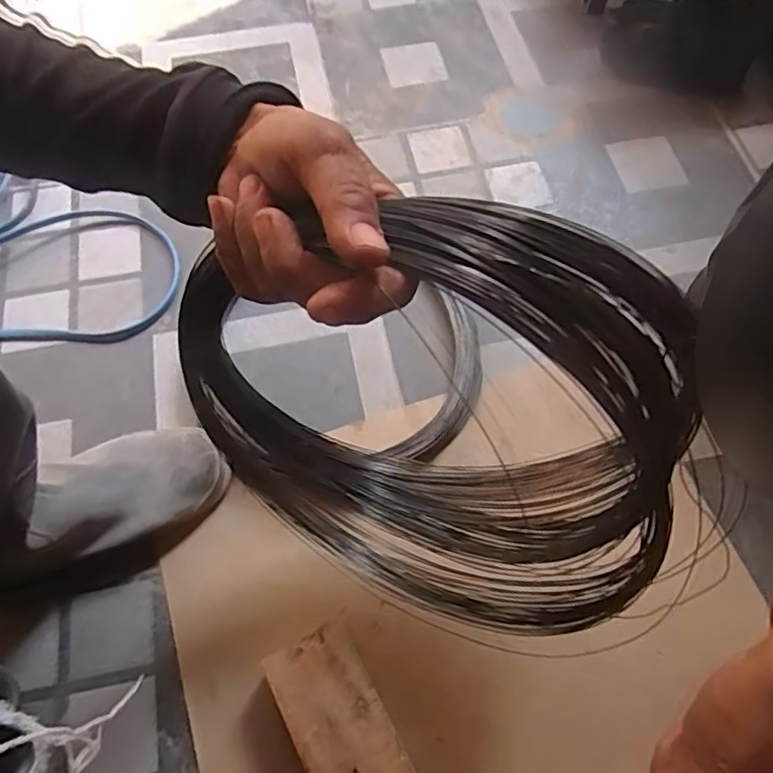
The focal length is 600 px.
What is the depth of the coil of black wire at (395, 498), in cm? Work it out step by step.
Endpoints: (187, 394), (698, 397)
True size ≈ 30.6 cm
Apparent size = √((698 − 187)² + (397 − 394)²) = 511 px
Distance = focal length × true size / apparent size = 600 × 30.6 / 511 = 35.9 cm
